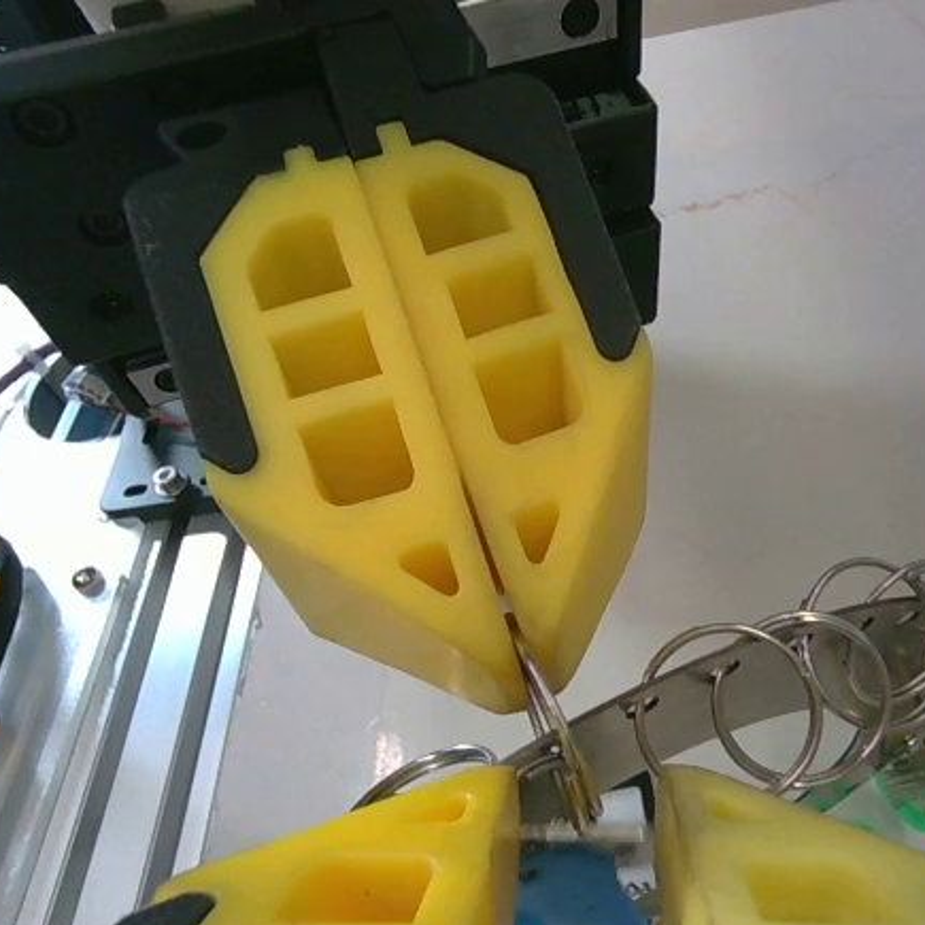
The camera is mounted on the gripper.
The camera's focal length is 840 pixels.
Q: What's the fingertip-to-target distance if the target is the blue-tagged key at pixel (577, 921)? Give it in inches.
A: Approximately 1.0in.
